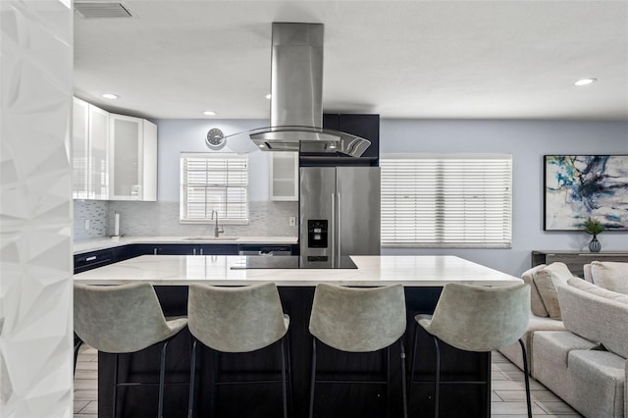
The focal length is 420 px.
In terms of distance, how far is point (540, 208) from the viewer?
5.57 m

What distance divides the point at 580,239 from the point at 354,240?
320 centimetres

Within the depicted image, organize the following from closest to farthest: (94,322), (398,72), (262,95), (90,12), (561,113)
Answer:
(94,322) → (90,12) → (398,72) → (262,95) → (561,113)

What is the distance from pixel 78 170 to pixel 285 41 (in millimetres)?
2799

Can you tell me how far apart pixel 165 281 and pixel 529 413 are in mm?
2103

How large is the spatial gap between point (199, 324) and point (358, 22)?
2.02 m

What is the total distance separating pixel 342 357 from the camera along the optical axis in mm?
2459

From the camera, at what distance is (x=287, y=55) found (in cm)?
268

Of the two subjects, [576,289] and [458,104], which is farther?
[458,104]

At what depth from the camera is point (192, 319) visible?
2035 millimetres

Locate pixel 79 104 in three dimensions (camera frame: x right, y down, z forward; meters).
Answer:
(-2.36, -1.05, 4.20)

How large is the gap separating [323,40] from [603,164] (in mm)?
4726

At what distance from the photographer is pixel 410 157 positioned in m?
5.52

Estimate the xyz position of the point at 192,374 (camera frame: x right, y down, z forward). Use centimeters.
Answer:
(-60, 82, 206)

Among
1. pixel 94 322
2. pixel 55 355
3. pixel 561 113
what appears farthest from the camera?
pixel 561 113

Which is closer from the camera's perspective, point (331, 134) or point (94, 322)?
point (94, 322)

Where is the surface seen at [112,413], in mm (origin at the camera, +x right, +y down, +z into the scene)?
(-1170, 1187, 2416)

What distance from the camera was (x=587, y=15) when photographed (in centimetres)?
254

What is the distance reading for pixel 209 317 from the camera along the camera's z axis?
6.50 feet

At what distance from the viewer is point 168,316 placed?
8.02ft

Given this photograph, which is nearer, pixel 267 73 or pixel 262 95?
pixel 267 73

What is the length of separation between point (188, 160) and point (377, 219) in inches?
103

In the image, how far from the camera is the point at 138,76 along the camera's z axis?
3711 millimetres
